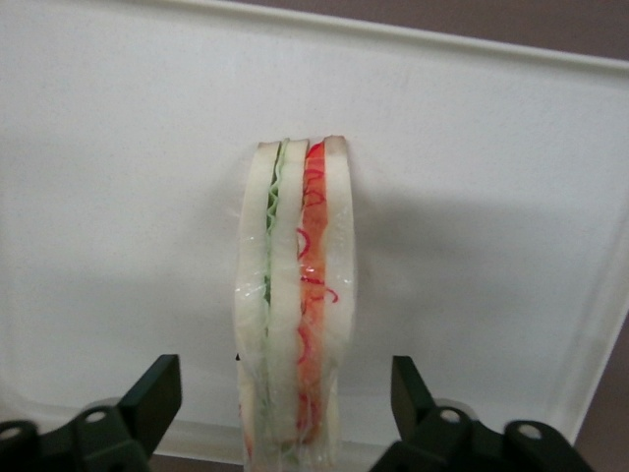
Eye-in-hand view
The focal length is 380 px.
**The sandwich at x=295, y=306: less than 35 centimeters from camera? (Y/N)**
Y

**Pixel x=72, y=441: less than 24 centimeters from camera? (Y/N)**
Y

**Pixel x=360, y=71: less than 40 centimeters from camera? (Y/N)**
Y

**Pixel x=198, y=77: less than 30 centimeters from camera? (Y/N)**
Y

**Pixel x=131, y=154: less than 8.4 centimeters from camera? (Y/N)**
N

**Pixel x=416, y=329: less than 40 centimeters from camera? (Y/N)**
Y

